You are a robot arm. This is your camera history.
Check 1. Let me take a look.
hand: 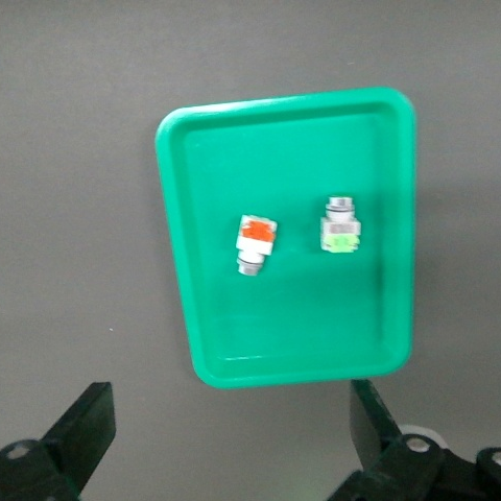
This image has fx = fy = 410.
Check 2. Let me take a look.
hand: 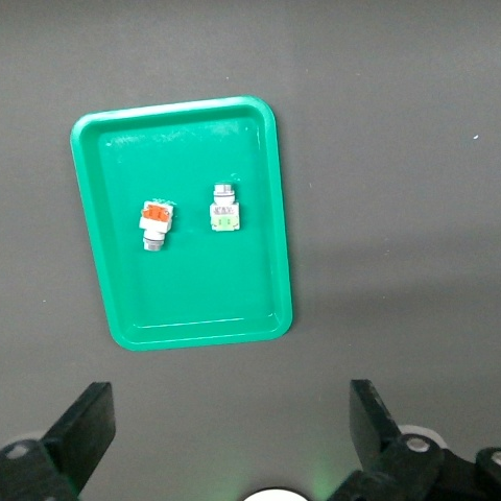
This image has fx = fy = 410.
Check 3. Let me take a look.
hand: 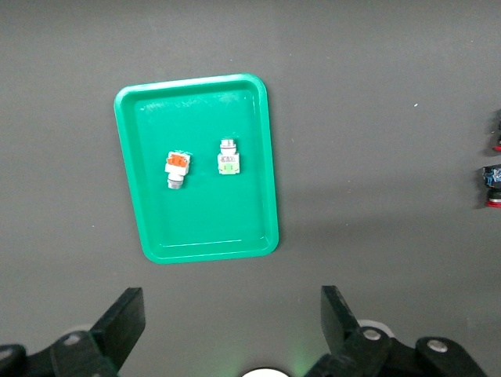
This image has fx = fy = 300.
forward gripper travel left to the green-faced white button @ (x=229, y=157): 0.382 meters.
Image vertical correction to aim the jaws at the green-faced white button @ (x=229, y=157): Up.
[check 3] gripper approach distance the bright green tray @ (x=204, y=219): 0.430 meters.
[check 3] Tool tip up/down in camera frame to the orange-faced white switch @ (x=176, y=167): Up.
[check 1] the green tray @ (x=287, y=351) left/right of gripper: Right.
